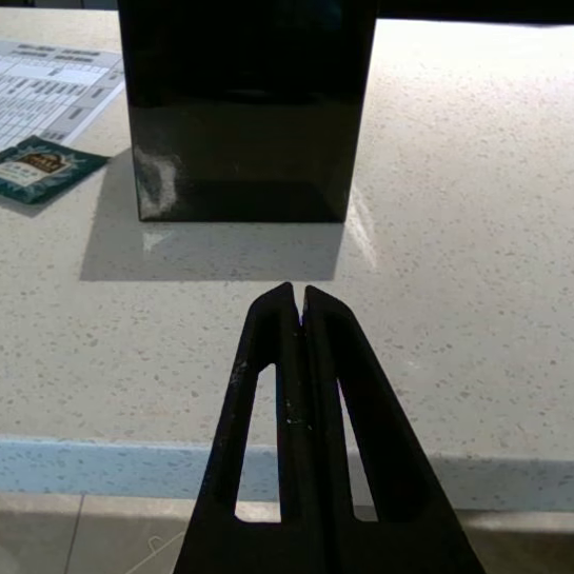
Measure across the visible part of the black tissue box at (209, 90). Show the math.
Actual size ≈ 12.7 cm
Edge pixels: (126, 90), (364, 90)
Size in pixels = 364 - 126 = 238 px
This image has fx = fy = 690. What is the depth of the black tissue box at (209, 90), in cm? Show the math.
Depth = focal length × actual size / size in pixels = 690 × 12.7 / 238 = 36.8 cm
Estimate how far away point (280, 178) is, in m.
0.403
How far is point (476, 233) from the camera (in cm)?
42.1
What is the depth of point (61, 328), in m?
0.345
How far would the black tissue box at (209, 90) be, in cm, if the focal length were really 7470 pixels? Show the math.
Depth = focal length × actual size / size in pixels = 7470 × 12.7 / 238 = 398.6 cm
